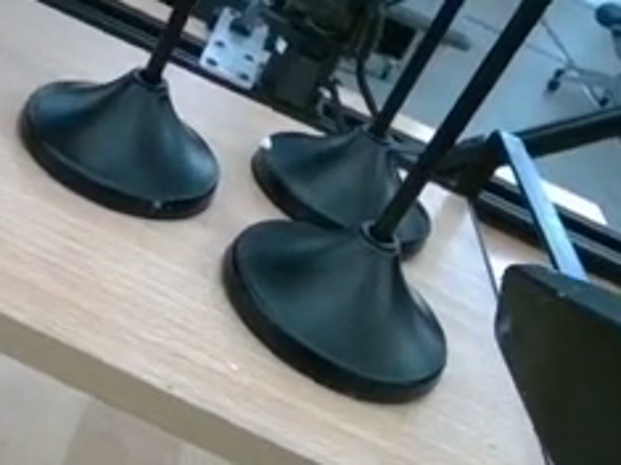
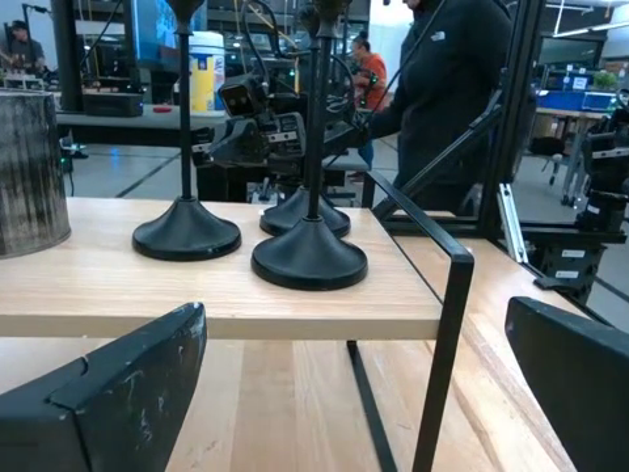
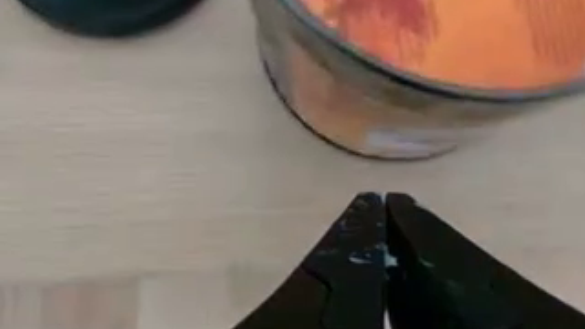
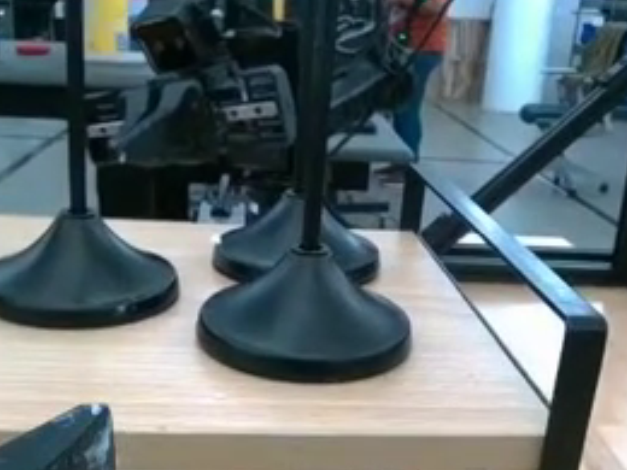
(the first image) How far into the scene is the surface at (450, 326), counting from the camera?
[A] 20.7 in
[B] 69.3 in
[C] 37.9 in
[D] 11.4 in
D
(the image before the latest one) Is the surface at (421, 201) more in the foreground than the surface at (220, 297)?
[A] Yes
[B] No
A
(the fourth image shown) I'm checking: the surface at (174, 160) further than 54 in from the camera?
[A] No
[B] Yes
A
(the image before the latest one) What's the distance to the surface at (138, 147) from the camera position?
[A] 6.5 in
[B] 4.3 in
A
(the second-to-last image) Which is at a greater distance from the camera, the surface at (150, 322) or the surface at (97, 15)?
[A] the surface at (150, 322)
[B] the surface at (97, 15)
A
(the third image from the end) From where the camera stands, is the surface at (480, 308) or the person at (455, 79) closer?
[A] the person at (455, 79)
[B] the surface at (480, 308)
B
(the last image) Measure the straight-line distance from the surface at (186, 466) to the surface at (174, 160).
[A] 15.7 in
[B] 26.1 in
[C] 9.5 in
A
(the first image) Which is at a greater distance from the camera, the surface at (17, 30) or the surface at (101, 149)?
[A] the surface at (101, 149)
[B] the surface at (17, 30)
B
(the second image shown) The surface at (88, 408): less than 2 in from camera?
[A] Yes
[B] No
B
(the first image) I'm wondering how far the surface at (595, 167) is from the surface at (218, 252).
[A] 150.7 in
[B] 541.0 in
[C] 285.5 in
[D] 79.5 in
A
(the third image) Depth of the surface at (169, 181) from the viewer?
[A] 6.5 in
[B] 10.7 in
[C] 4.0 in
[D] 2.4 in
A
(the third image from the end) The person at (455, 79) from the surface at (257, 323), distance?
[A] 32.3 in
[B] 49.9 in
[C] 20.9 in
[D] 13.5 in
A
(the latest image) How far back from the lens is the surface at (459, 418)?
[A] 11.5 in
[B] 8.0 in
B
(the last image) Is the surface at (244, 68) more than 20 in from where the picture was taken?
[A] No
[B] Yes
B
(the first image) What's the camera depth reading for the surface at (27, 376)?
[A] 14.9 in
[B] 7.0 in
A
